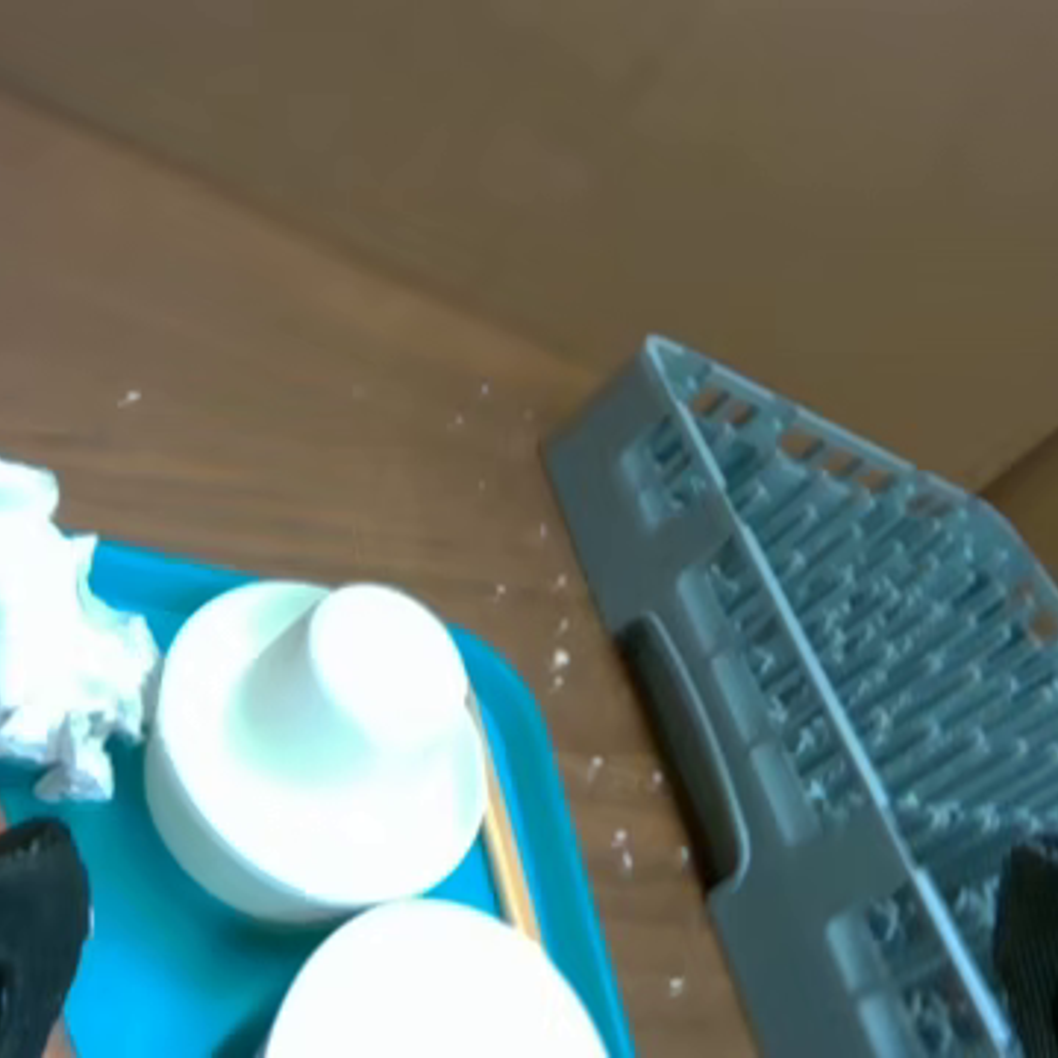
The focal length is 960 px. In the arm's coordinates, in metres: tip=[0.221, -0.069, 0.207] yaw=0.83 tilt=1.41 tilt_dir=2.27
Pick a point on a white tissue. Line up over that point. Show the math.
White tissue: at (22, 659)
Where the gripper would land: below the picture
Error right in the picture ≈ -0.050 m
Error up in the picture ≈ 0.136 m
Picture right, in the arm's axes = (cos(yaw), sin(yaw)) = (cos(0.83), sin(0.83)) = (0.675, 0.738)
Picture up, in the arm's axes = (-sin(yaw), cos(yaw)) = (-0.738, 0.675)
Move = error right × picture right + error up × picture up = -0.050 × (0.675, 0.738) + 0.136 × (-0.738, 0.675) = (-0.134, 0.055) m
Target = tip + move = (0.221, -0.069) + (-0.134, 0.055) = (0.087, -0.014) m
Distance to move = √((-0.134)² + 0.055²) = 0.145 m
Lined up before the move (within 0.02 m)? 0.145 ≥ 0.02, so no
